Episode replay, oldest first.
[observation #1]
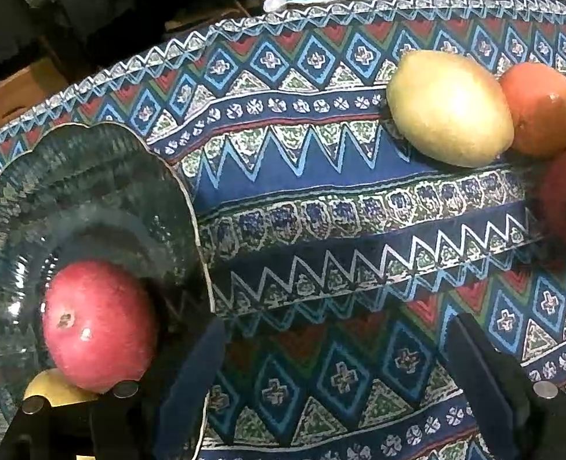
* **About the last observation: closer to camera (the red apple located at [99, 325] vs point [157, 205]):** The red apple located at [99, 325]
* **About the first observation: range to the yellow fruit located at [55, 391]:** 15.5 centimetres
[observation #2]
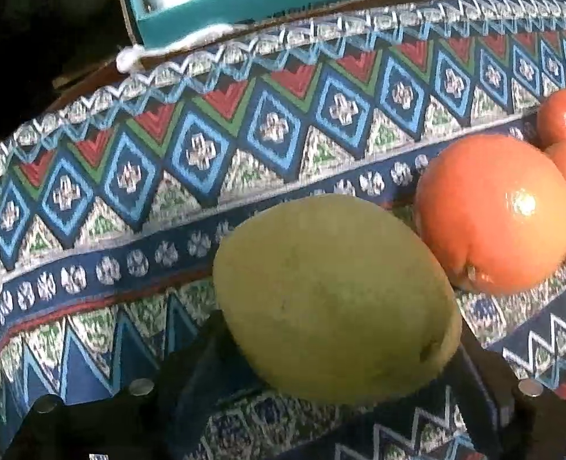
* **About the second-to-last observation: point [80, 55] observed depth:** 62.2 centimetres
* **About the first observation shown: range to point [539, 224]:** 19.2 centimetres
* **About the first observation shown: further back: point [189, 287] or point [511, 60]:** Point [511, 60]
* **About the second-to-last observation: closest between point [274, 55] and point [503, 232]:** Point [503, 232]
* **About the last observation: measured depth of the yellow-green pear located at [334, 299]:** 8.2 centimetres
